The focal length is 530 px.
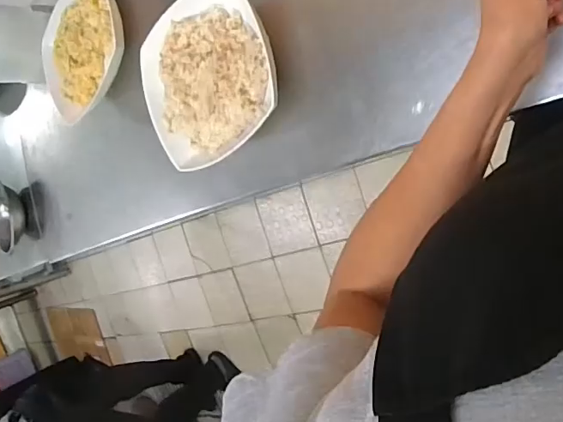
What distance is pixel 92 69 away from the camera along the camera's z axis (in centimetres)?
88.7

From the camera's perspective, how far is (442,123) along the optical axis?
1.186 ft

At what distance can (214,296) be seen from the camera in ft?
7.273

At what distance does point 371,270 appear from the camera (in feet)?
1.198

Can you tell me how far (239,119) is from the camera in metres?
0.667

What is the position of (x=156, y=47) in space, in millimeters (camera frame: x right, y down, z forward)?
(-191, -218, 721)

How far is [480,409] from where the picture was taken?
0.565ft

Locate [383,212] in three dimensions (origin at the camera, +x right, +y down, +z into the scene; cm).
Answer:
(7.4, 0.1, 38.0)

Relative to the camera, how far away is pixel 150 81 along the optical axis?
2.423ft

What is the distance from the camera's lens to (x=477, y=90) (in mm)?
342

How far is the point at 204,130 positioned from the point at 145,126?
0.262m

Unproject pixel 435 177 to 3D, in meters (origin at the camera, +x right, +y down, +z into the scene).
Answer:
(0.107, -0.023, 0.357)

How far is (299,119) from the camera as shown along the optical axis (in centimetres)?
67.1
